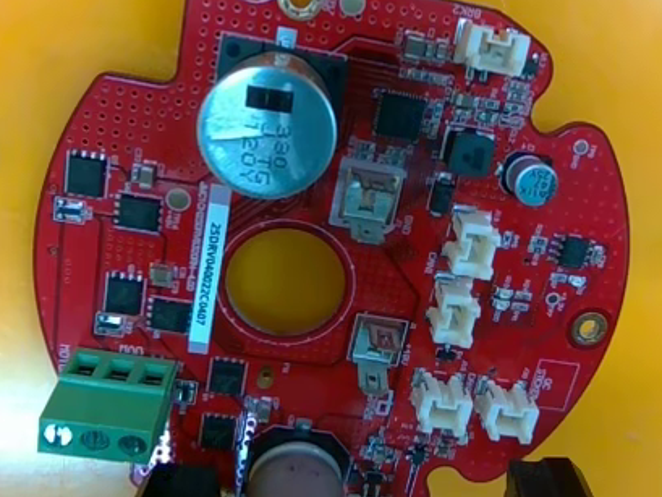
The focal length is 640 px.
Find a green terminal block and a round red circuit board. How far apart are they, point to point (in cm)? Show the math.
Green terminal block: at (109, 407), depth ≈ 9.0 cm
Round red circuit board: at (570, 254), depth ≈ 9.8 cm
Offset across the image ≈ 7.1 cm
Depth offset = 9.8 − 9.0 = 0.8 cm
Distance = √(offset across the image² + depth offset²) = √(7.1² + 0.8²) = 7.1 cm
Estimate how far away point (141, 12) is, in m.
0.086
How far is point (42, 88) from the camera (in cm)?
8.7
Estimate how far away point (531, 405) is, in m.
0.101
